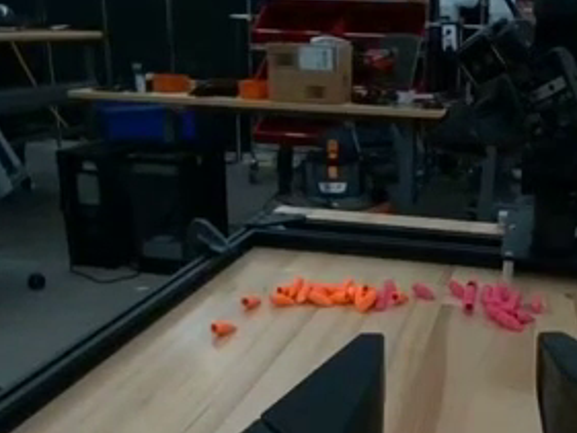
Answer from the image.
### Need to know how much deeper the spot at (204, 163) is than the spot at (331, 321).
About 8.5 ft further away.

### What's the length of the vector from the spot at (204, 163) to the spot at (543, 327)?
Estimated: 8.9 ft.

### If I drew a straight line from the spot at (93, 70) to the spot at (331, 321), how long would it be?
Straight line: 12.5 ft.

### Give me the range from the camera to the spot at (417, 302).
2.2 ft, roughly.

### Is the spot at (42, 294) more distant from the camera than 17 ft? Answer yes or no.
no

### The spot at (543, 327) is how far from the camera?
Looks like 1.9 ft.

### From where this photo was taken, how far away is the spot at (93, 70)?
The camera is 13.6 ft from the spot at (93, 70).

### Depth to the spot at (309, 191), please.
8.9 ft, roughly.

